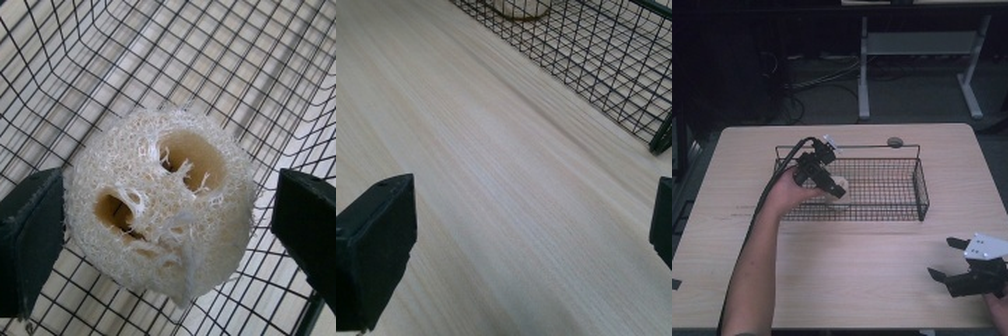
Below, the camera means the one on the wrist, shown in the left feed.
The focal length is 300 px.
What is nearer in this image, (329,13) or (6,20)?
(6,20)

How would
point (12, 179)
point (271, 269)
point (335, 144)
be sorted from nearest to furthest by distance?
point (12, 179) < point (271, 269) < point (335, 144)

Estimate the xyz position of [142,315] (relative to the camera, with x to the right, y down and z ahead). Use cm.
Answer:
(-1.4, 8.0, 16.4)

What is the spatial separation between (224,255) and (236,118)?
0.118m

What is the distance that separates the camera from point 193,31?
201 millimetres

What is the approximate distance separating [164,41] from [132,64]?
2.7 cm

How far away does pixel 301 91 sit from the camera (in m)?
0.208

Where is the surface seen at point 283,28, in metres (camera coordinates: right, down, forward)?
(0.078, -0.095, 0.214)

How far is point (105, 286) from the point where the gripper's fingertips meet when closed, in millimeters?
82

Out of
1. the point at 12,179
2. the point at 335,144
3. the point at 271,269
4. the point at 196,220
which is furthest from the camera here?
the point at 335,144

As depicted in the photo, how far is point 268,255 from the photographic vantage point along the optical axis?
7.24 inches

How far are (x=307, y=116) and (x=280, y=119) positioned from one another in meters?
0.019

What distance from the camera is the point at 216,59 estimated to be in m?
0.200

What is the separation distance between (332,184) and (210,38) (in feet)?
0.401

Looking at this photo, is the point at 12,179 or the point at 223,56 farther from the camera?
the point at 223,56

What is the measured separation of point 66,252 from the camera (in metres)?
0.162

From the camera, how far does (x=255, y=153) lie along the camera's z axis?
0.194 m

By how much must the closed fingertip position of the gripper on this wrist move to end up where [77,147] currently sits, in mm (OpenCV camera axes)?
(-52, -19, 58)

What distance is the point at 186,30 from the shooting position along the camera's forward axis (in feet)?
0.657

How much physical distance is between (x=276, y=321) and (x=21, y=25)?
0.757 feet

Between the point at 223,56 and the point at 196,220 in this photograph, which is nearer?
the point at 196,220

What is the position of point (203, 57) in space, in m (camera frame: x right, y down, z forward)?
(0.023, -0.071, 0.199)

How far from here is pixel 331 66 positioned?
0.704 ft

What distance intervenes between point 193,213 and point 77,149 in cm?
10.4

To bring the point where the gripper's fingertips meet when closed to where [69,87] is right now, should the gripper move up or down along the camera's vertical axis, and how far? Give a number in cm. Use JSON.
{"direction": "up", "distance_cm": 5.6}

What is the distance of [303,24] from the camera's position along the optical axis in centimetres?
21.8

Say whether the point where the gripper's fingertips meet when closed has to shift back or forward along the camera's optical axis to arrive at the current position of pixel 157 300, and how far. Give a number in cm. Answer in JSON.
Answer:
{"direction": "forward", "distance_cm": 5.3}
